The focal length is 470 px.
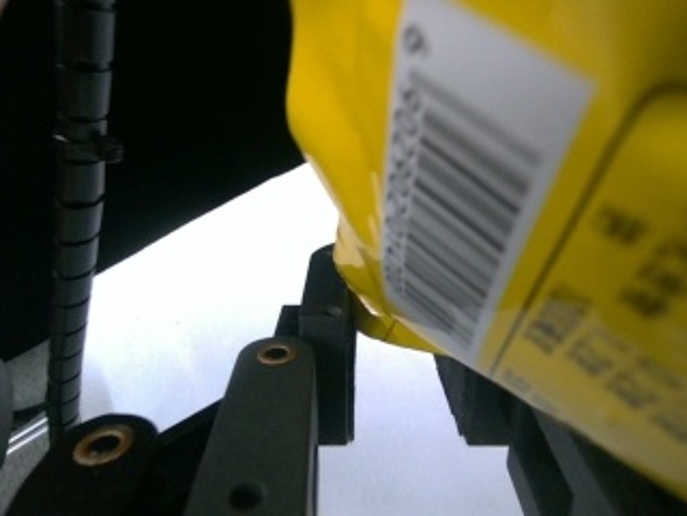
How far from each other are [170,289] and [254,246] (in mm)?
63

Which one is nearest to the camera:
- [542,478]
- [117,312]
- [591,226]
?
[591,226]

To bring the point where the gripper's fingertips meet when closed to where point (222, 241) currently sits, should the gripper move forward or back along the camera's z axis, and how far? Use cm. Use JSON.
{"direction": "forward", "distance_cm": 23.2}

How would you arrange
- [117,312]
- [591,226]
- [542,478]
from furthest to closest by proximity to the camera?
[117,312] → [542,478] → [591,226]

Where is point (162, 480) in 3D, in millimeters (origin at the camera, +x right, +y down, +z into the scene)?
(-24, 29, 62)

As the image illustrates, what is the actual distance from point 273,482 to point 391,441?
17.0cm

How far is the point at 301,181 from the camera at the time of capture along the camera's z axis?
1.222 ft

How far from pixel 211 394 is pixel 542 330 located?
0.23 metres

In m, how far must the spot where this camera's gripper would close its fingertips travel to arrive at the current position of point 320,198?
0.24

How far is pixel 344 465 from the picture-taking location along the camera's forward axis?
8.23 inches

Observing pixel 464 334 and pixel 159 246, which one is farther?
pixel 159 246

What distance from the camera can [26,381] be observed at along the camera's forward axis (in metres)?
1.21

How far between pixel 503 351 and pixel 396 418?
0.17 metres

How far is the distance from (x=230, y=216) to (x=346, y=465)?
218 millimetres

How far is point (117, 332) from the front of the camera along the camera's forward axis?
1.003 feet

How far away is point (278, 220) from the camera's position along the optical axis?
1.133 ft

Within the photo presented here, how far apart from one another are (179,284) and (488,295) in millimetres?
291

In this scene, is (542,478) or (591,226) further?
(542,478)

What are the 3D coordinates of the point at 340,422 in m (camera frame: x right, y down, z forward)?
(-0.001, 0.030, 0.085)

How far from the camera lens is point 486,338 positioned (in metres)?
0.06

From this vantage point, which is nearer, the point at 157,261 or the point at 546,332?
the point at 546,332

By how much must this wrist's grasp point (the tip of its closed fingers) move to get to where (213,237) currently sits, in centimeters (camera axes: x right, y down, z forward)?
(-10.8, -2.2, 23.8)

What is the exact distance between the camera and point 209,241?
13.69 inches

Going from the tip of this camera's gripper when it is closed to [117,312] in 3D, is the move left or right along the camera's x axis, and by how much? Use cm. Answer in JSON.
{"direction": "left", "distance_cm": 16.5}

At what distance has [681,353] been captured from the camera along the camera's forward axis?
0.159ft

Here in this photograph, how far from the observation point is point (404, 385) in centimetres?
22.8

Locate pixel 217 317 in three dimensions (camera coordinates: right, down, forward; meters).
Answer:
(-0.078, 0.037, 0.293)
